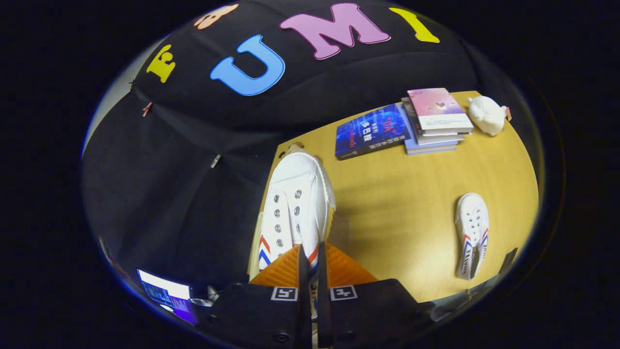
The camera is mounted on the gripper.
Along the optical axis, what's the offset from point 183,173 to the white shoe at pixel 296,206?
-57.7 centimeters

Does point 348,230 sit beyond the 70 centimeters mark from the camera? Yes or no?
no

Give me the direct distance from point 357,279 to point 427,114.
48.9 centimeters

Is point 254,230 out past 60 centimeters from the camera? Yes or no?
yes

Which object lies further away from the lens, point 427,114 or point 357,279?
point 427,114

